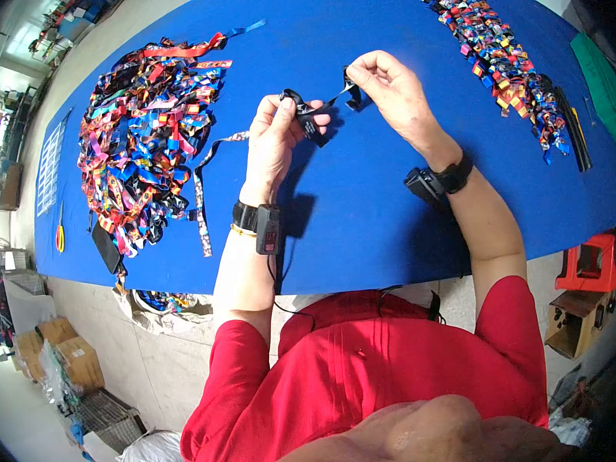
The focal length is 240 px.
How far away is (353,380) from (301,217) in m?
0.264

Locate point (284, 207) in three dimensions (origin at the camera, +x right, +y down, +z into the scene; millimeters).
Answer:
(-41, -40, 400)

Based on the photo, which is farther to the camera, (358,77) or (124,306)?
(124,306)

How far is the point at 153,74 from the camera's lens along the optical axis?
15.55 inches

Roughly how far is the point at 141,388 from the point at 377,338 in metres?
2.300

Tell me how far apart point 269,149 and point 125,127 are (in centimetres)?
37.8

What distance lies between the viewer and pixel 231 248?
1.114 ft

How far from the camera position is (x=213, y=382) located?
0.230 m

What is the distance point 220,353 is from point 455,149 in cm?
40.7

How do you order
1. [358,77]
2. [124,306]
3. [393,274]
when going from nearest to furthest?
1. [358,77]
2. [393,274]
3. [124,306]

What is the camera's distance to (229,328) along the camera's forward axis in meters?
0.309

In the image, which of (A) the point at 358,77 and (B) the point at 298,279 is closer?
(A) the point at 358,77

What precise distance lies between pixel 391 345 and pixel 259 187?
270 mm

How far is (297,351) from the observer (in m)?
0.271

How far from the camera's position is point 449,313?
1006 mm

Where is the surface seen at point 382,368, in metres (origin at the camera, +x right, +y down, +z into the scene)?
(0.087, 0.157, 0.228)

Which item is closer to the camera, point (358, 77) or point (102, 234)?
point (358, 77)

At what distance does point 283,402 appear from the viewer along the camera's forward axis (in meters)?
0.203

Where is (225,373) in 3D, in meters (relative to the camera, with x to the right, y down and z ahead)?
(-0.099, 0.177, 0.241)

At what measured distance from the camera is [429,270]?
14.77 inches

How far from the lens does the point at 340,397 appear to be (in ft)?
0.656

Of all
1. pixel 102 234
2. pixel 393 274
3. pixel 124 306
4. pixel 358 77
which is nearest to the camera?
pixel 358 77

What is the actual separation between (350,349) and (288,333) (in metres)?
0.252
